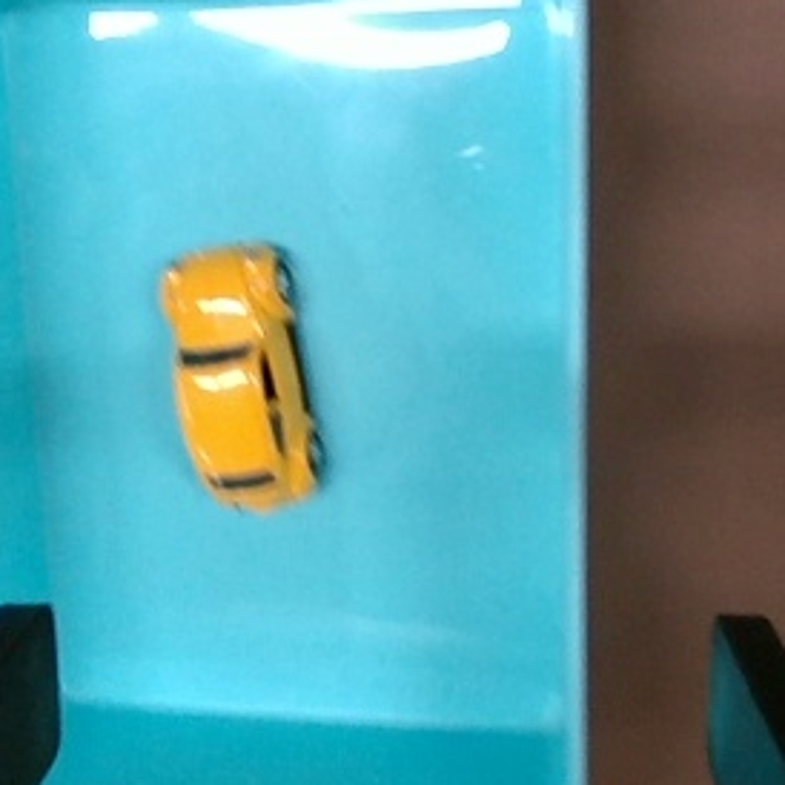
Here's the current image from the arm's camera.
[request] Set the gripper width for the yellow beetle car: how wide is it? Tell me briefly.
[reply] Maybe 4.7 centimetres.
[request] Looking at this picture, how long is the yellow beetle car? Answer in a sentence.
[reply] It comes to about 10.4 centimetres.
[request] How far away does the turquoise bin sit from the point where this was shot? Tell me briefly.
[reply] Maybe 46.9 centimetres.
